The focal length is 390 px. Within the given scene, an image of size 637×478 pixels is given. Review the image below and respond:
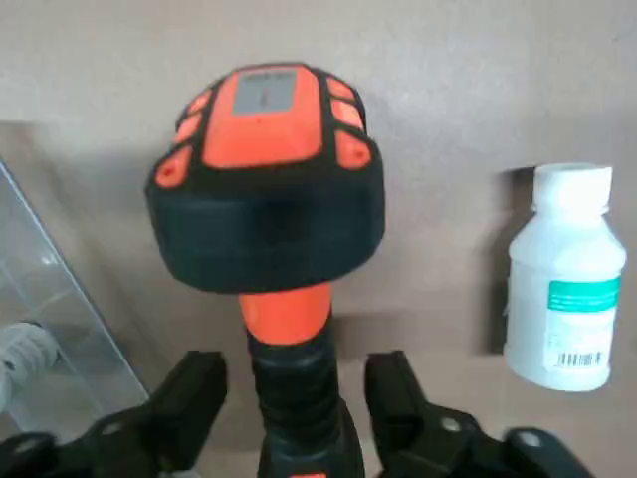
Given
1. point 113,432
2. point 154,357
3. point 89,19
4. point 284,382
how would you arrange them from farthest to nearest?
point 154,357
point 89,19
point 284,382
point 113,432

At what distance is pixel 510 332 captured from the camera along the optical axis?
19.0 cm

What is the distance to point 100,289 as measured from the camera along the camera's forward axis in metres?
0.20

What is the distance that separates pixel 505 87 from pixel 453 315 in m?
0.12

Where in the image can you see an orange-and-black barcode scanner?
[267,190]

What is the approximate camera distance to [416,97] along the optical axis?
17.6 cm

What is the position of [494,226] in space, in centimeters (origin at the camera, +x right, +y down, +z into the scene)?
(8.7, -0.8, 19.4)

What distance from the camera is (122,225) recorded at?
18.7 cm

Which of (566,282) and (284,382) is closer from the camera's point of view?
(284,382)

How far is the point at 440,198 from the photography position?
0.621 feet

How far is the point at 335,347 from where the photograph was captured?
21.0cm

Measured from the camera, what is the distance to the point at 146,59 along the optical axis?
0.547ft

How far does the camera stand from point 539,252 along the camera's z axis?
16.8 centimetres

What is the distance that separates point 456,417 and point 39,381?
0.22 m

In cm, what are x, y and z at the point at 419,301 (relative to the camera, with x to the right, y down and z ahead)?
(5.2, 3.1, 20.4)

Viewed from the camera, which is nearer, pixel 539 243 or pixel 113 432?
pixel 113 432

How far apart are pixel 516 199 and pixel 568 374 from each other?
84mm

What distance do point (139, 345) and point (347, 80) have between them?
17.1 cm
